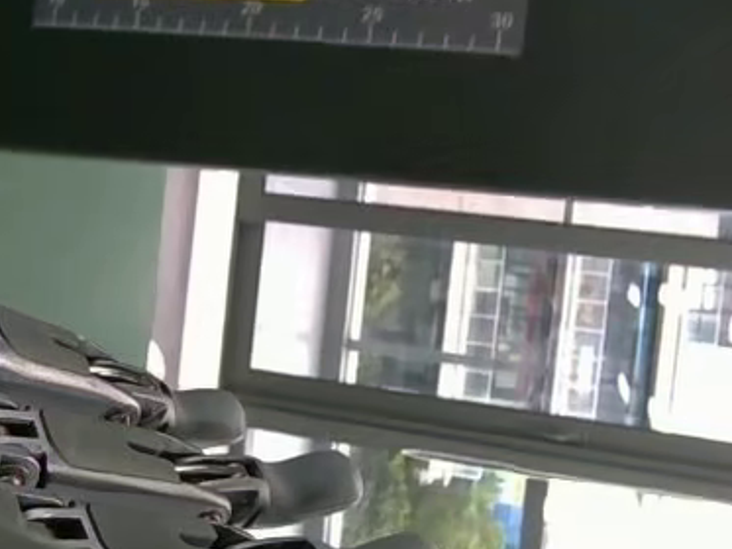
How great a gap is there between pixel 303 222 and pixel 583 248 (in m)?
0.73

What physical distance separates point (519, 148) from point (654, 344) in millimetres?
1818

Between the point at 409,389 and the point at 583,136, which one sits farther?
the point at 409,389

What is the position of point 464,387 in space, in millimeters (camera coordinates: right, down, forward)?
(243, 279, 2136)

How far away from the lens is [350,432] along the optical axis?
2.22 metres

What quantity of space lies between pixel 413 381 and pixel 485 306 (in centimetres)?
26.6

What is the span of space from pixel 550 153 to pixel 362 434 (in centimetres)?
196.7

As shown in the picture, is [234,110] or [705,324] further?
[705,324]

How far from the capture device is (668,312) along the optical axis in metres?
1.99

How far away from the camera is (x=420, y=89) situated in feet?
1.02

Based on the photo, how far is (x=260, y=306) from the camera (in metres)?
2.32

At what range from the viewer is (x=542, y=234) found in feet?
6.83

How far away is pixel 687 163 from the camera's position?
28.9 centimetres

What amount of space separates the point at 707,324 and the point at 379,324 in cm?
78.6

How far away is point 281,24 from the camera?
323mm

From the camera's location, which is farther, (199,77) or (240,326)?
(240,326)

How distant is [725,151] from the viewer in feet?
0.94

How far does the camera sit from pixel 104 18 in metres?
0.34

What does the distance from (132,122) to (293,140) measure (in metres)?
0.07

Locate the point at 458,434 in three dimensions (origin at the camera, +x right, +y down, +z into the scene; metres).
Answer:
(0.227, 0.396, 2.133)

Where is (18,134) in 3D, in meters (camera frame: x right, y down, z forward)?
(-0.148, -0.060, 0.353)
